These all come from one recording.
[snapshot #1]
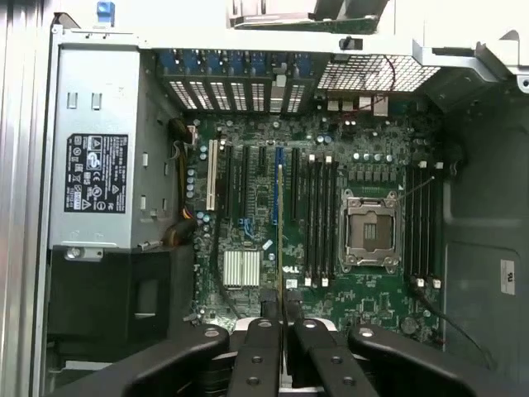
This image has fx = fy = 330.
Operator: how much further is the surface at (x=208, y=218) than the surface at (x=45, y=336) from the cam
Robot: Around 13.8 cm
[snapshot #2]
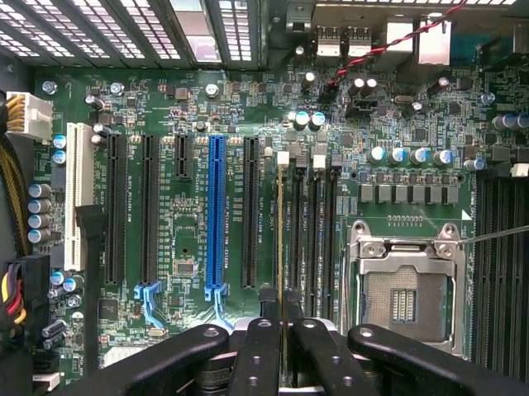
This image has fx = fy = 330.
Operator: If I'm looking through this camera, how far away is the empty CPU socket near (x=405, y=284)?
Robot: Around 19.8 cm
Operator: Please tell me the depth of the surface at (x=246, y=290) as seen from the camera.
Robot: Around 20.1 cm
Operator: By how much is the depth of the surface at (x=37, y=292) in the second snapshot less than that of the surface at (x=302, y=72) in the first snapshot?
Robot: 11.4 cm
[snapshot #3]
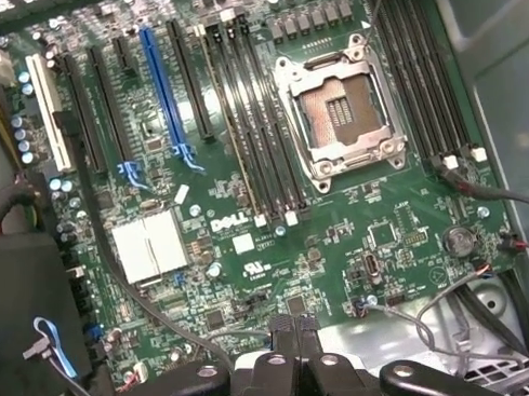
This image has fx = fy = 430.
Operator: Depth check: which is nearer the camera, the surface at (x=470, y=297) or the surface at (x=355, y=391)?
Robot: The surface at (x=355, y=391)
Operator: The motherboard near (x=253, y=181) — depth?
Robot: Around 30.6 cm
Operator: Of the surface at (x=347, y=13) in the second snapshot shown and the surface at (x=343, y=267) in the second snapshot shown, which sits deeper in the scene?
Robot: The surface at (x=343, y=267) in the second snapshot shown
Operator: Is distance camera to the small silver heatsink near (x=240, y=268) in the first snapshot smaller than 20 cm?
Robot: No
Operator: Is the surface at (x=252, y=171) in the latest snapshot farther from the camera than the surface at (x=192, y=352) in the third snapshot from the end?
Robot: Yes
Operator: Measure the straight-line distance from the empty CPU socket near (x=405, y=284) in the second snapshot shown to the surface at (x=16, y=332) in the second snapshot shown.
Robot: Around 22.0 cm
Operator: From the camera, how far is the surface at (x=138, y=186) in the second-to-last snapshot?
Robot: Around 20.0 cm
